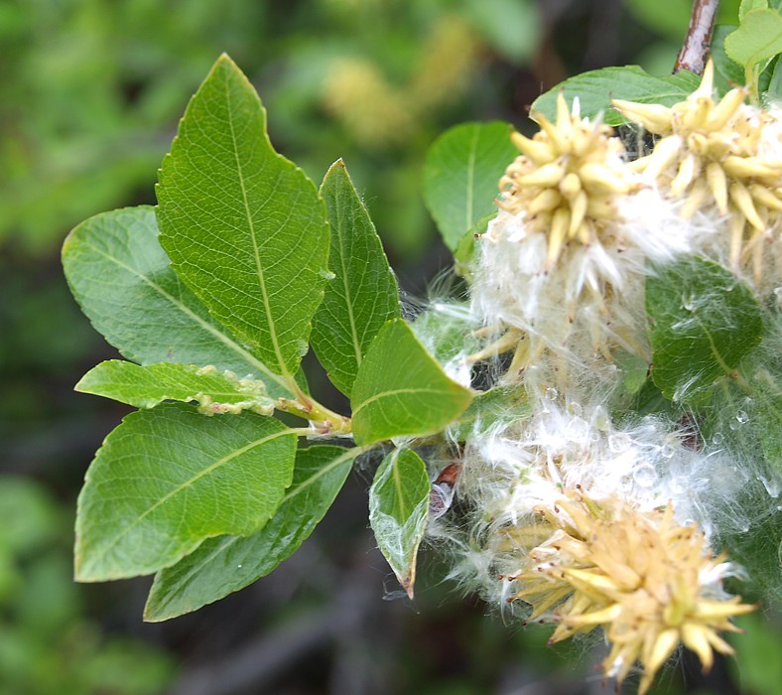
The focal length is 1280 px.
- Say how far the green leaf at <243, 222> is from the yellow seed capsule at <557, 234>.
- 4.2 cm
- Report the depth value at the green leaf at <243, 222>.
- 16.4 cm
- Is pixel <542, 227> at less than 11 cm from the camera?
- No
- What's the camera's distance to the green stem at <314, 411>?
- 18.0 cm
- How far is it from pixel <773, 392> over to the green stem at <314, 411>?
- 6.3 cm
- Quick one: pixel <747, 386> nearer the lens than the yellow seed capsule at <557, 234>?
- No
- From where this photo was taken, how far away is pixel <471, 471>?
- 17.7 cm
